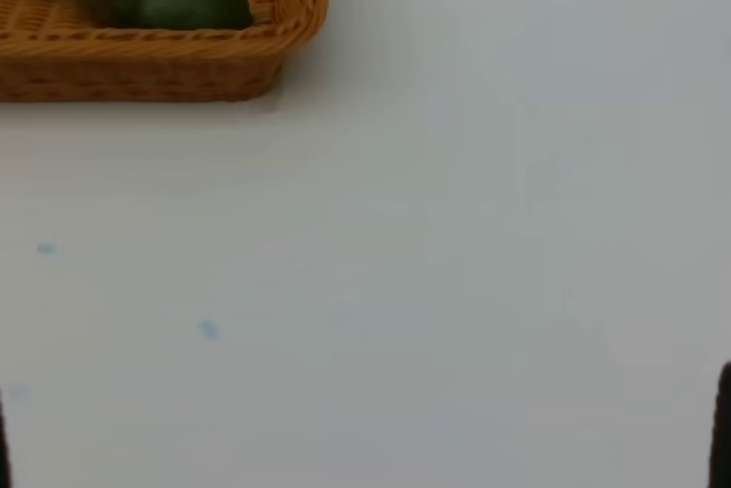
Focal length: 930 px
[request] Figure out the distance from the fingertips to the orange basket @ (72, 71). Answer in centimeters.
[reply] 43.4 centimeters
